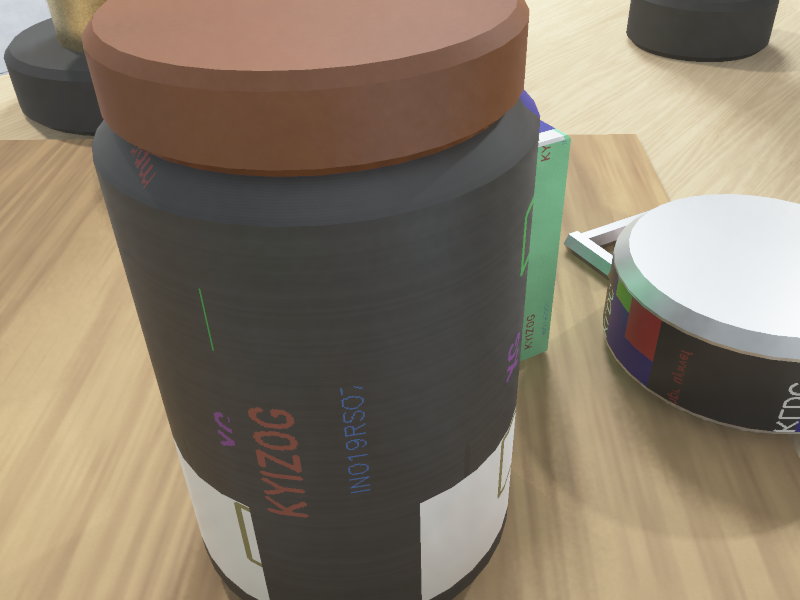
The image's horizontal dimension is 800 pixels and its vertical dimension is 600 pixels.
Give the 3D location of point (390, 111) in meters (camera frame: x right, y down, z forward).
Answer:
(-0.001, -0.025, 0.101)

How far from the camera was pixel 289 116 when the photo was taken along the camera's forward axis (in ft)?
0.325

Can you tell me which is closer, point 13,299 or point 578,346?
point 578,346

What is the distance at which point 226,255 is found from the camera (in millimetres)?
110

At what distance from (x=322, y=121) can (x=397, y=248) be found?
0.070 ft

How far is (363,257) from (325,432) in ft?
0.116

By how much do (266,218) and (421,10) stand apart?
0.136 feet

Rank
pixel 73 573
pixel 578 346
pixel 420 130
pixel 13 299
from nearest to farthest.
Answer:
pixel 420 130, pixel 73 573, pixel 578 346, pixel 13 299

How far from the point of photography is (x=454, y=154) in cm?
11.2

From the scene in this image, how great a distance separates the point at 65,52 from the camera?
407 mm

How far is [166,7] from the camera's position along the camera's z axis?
0.123 m

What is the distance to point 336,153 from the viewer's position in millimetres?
103

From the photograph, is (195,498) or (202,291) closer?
(202,291)

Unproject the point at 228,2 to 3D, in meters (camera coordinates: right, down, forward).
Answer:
(-0.028, -0.048, 0.124)

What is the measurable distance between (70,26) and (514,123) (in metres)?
0.354

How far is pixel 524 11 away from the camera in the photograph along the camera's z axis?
120 millimetres

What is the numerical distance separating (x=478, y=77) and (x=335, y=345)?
0.045 metres

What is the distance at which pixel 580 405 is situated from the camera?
0.748 feet

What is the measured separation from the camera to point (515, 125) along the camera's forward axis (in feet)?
0.404

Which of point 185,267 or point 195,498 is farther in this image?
point 195,498

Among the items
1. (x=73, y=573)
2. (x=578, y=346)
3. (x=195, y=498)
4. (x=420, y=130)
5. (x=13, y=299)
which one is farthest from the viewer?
(x=13, y=299)

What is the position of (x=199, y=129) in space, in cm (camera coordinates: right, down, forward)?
(-2.7, -2.3, 10.2)
